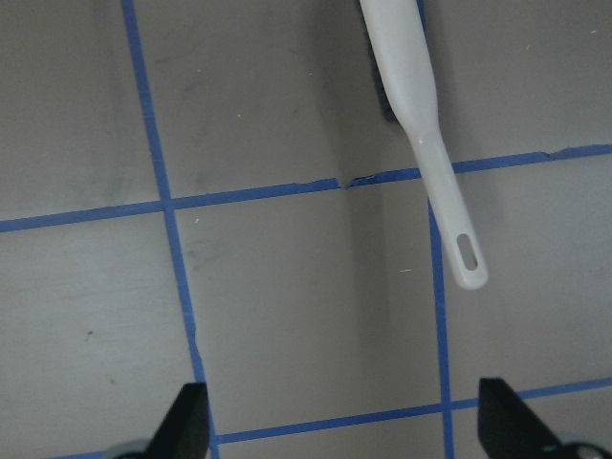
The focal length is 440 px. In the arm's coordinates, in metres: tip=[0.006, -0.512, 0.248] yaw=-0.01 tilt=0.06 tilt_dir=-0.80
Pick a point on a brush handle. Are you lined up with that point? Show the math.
Brush handle: pixel (394, 24)
Where the gripper would land: (310, 255)
Gap right in the picture ~ 0.061 m
Gap up in the picture ~ 0.184 m
Picture right, in the arm's axes = (cos(yaw), sin(yaw)) = (cos(-0.01), sin(-0.01)) = (1.000, -0.010)
Picture up, in the arm's axes = (-sin(yaw), cos(yaw)) = (0.010, 1.000)
Move = gap right * picture right + gap up * picture up = 0.061 * (1.000, -0.010) + 0.184 * (0.010, 1.000) = (0.063, 0.183) m
New position = tip + move = (0.006, -0.512) + (0.063, 0.183) = (0.069, -0.329) m
Length of the move = sqrt(0.063**2 + 0.183**2) = 0.194 m
Lined up (within 0.02 m)? 0.194 >= 0.02, so no
